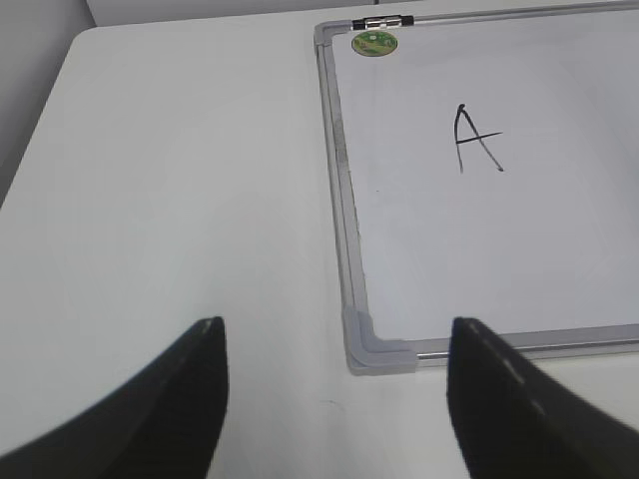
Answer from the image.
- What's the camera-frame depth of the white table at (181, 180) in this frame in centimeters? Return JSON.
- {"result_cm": 47.7}
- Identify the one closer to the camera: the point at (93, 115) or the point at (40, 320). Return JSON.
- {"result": "point at (40, 320)"}
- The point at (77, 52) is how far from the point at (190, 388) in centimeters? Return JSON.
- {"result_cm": 65.0}
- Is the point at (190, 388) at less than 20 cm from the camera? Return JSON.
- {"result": true}
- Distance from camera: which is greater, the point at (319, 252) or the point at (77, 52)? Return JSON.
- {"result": "point at (77, 52)"}
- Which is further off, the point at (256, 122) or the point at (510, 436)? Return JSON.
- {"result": "point at (256, 122)"}
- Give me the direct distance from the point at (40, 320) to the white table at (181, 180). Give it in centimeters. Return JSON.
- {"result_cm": 17.0}
